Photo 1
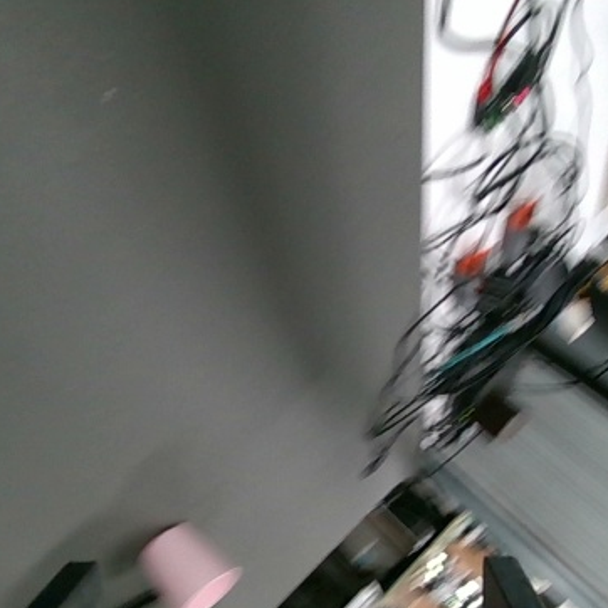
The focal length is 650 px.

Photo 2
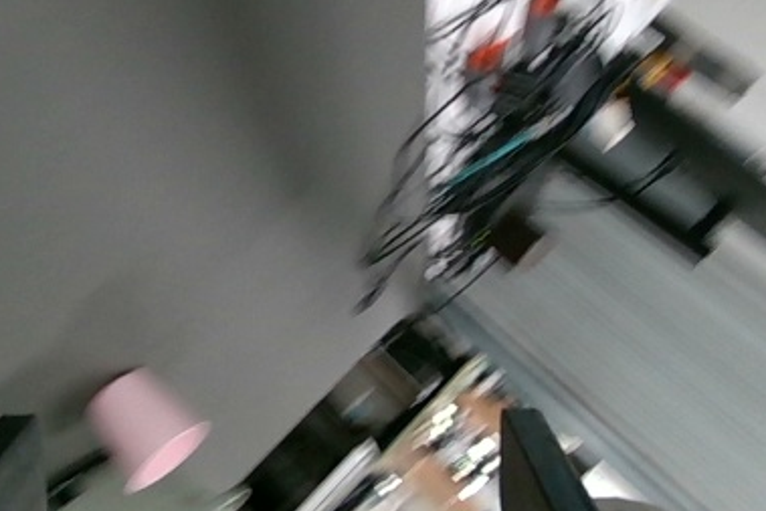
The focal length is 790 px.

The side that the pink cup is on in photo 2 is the left.
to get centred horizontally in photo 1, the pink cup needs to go right.
